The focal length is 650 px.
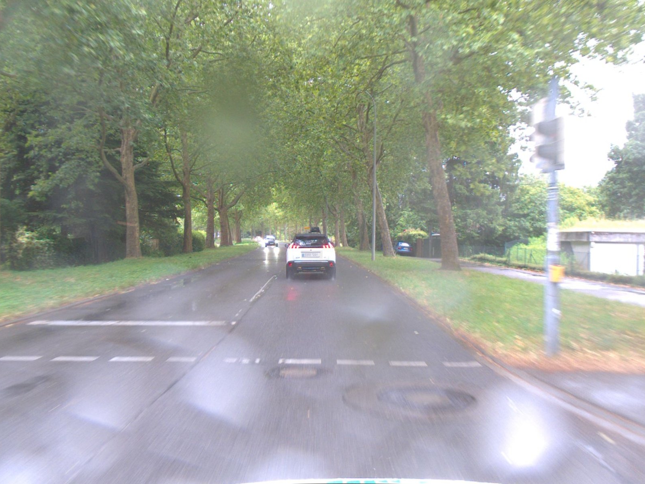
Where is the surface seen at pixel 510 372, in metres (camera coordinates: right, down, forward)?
(2.19, 1.44, 7.51)

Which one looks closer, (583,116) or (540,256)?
(583,116)

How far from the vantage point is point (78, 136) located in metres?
33.8

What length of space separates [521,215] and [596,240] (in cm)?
1485

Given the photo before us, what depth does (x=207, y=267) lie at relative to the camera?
29116 mm

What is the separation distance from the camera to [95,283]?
56.2 feet

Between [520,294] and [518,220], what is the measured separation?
1484 inches

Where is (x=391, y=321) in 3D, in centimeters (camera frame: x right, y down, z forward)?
(124, 136, 1168)

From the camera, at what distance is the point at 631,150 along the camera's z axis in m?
59.3

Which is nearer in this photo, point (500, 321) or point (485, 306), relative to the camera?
point (500, 321)

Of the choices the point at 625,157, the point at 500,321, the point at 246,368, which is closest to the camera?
the point at 246,368

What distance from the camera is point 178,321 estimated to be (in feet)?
37.0

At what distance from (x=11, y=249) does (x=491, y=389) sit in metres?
28.6

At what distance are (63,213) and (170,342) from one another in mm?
30125

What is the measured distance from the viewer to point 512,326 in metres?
9.71

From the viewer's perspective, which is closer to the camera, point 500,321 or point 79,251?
point 500,321

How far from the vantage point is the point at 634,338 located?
332 inches

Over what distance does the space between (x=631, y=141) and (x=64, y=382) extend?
201 feet

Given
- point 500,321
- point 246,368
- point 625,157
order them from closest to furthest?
point 246,368
point 500,321
point 625,157

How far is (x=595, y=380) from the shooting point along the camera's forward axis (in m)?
6.95

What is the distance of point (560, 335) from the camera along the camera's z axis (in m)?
7.88

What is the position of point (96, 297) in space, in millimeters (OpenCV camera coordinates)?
(-5278, 1246, 15403)

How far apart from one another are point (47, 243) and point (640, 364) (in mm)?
33199
